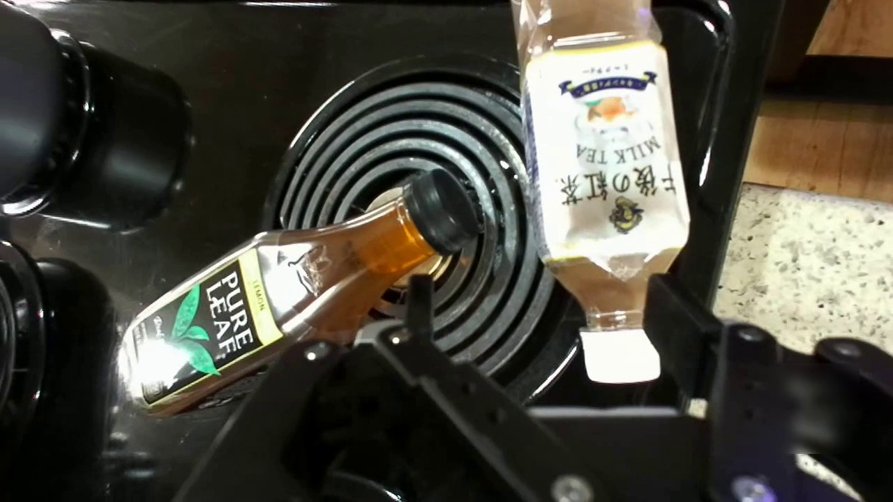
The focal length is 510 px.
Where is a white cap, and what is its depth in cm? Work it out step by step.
Location: (621, 358)
Endpoints: (620, 330), (621, 382)
Apparent size = sqrt((621 - 620)^2 + (382 - 330)^2) = 52 px
Physical size ≈ 2.2 cm
Distance from the camera = focal length * physical size / apparent size = 510 * 2.2 / 52 = 21.6 cm
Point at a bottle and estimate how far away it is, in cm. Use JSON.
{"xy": [293, 288], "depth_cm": 24.9}
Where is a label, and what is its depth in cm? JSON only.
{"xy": [209, 323], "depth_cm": 26.5}
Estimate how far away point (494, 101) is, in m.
0.288
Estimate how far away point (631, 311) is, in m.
0.206
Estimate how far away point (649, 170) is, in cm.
20.0
